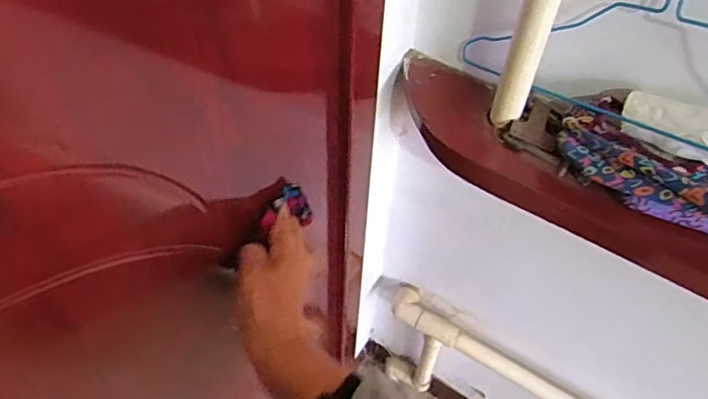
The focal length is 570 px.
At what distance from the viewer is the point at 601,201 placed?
1.880 feet

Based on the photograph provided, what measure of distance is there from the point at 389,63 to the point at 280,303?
0.37m

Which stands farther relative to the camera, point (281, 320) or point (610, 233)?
point (610, 233)

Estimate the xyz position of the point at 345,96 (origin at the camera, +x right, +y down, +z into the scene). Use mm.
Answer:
(-8, -105, 581)

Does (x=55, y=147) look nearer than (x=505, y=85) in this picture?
No

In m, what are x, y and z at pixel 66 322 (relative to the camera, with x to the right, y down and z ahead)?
(-0.604, 0.256, 1.242)

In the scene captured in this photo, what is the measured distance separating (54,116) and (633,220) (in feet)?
3.38

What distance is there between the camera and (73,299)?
4.098 feet

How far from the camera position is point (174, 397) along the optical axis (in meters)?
1.32

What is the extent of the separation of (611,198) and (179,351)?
3.489 ft

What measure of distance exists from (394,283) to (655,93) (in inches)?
25.85

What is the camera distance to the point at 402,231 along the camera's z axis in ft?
3.24

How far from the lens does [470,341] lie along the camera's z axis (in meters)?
1.06

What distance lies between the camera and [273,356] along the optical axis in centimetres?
46.6

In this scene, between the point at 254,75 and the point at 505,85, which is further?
the point at 254,75

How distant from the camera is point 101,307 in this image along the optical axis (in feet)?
4.19

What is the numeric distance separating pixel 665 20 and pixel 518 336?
2.181 ft

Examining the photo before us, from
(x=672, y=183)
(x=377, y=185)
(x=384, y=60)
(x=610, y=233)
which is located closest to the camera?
(x=672, y=183)

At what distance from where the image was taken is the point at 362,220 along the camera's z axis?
0.83 metres

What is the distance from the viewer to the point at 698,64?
51.1 cm

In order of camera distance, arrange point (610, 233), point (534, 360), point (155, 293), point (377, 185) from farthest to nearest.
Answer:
1. point (155, 293)
2. point (534, 360)
3. point (377, 185)
4. point (610, 233)

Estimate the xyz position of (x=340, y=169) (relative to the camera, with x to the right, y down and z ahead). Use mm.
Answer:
(-16, -37, 682)

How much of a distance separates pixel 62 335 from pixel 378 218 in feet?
2.40
